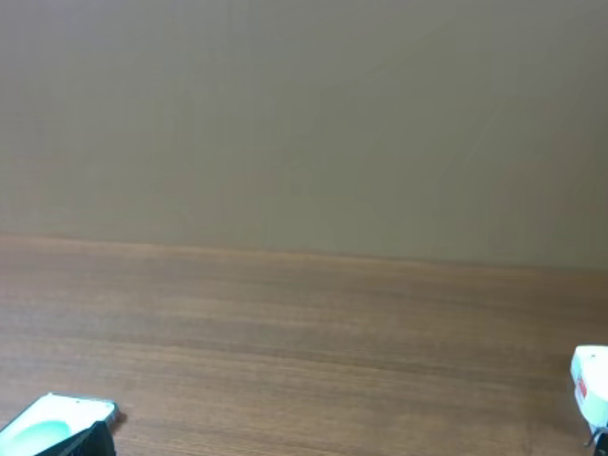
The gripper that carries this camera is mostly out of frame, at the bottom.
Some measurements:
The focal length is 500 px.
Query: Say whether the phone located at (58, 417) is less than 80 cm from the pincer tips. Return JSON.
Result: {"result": true}
